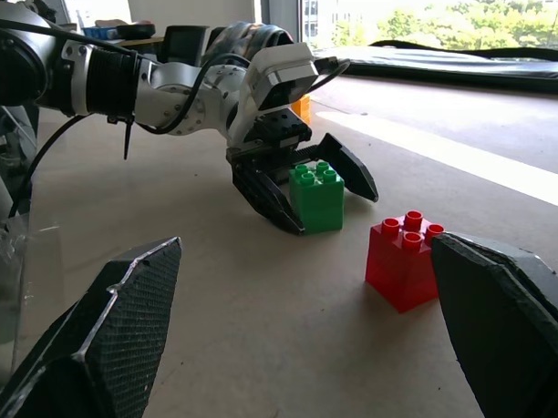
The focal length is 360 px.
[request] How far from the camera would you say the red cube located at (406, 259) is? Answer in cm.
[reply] 17.7 cm
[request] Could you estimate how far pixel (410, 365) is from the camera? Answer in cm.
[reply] 16.1 cm
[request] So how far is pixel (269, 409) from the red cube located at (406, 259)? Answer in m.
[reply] 0.092 m
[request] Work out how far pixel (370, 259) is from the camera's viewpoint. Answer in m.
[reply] 0.203 m
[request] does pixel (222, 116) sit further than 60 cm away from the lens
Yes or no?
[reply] no
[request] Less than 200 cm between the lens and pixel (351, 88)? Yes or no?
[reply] yes
